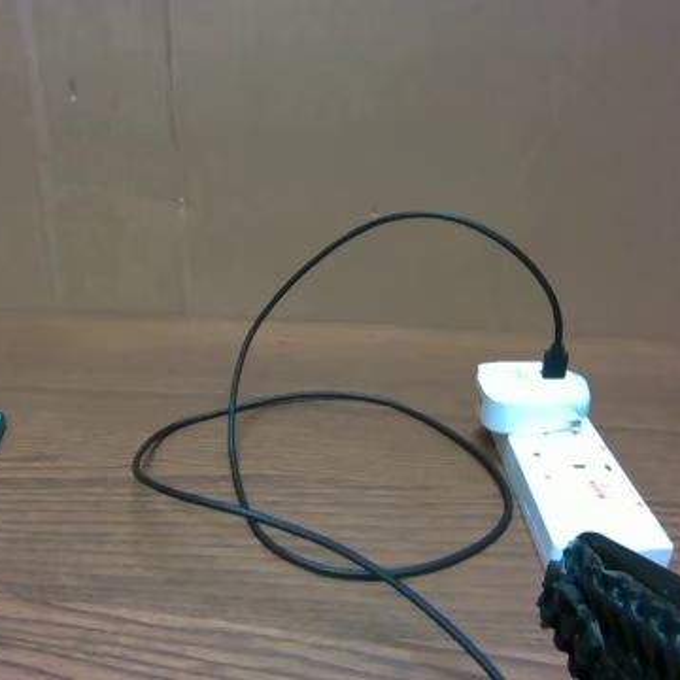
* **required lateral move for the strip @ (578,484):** right
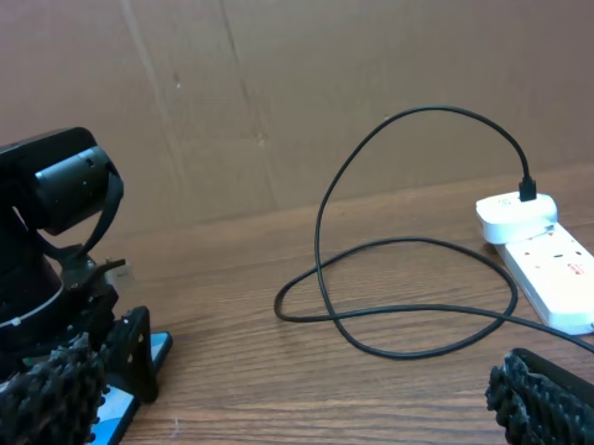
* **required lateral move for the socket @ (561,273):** right
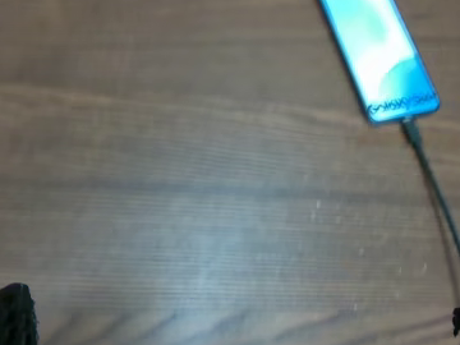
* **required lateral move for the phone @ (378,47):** right
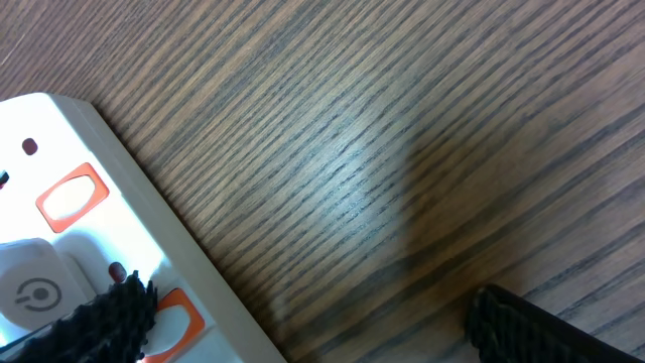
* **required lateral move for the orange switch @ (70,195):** left
